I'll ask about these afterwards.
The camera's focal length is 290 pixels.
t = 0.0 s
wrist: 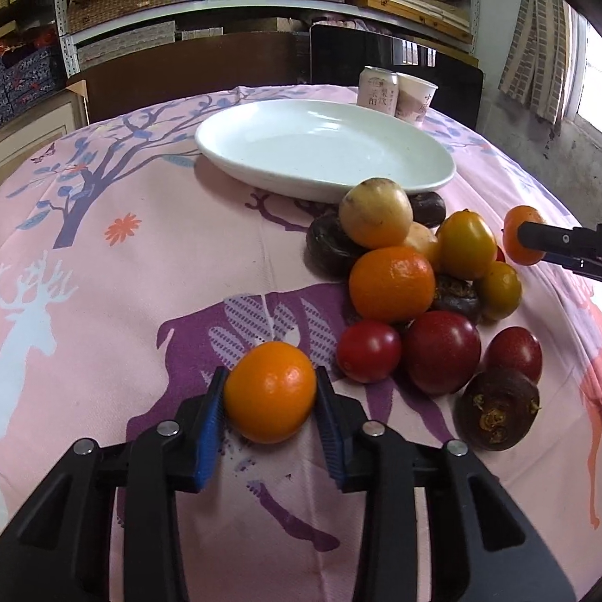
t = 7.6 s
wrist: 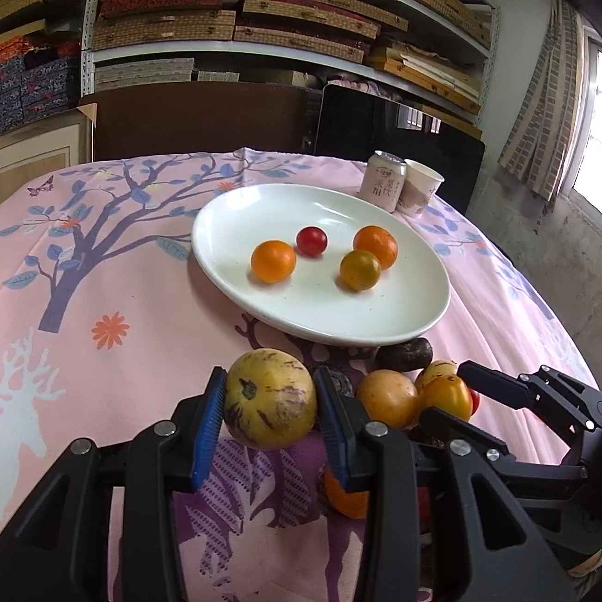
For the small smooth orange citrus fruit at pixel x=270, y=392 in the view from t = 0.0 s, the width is 0.033 m.
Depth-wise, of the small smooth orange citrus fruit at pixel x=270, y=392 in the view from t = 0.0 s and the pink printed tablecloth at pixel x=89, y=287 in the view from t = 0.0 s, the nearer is the small smooth orange citrus fruit.
